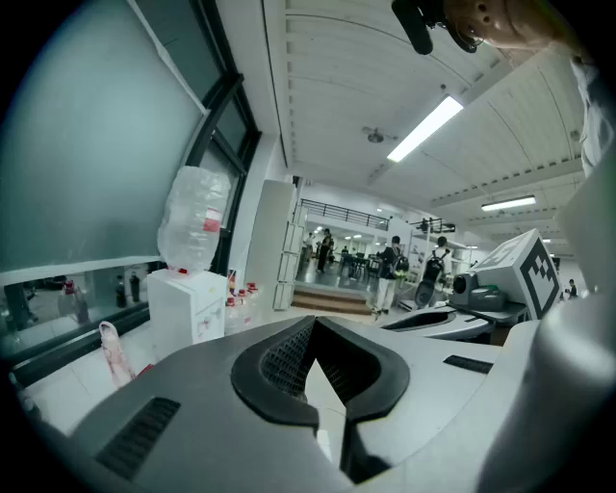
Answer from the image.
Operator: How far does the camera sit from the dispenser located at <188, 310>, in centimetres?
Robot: That's 44.4 centimetres.
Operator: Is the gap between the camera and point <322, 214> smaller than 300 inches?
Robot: yes
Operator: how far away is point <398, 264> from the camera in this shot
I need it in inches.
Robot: Around 97.7 inches.
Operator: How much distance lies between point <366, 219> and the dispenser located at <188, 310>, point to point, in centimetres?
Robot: About 426.3 centimetres, straight-line.
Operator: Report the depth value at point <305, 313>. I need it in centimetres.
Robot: 220.6 centimetres.
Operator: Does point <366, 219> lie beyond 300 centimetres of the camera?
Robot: yes
